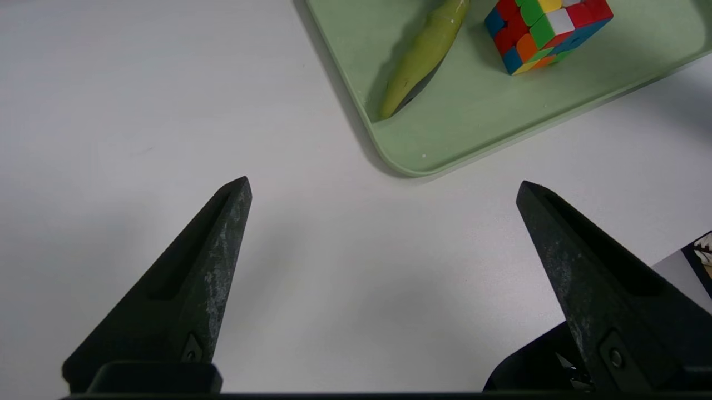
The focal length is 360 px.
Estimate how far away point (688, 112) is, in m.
0.33
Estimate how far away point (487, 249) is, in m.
0.27
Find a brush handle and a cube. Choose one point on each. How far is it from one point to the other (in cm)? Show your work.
Brush handle: pixel (422, 53), depth ~ 25.8 cm
Cube: pixel (548, 30), depth ~ 25.1 cm
Difference across the image ~ 8.9 cm
Depth difference = 25.8 - 25.1 = 0.7 cm
Distance = sqrt(difference across the image**2 + depth difference**2) = sqrt(8.9**2 + 0.7**2) = 8.9 cm
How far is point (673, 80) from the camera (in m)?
0.34
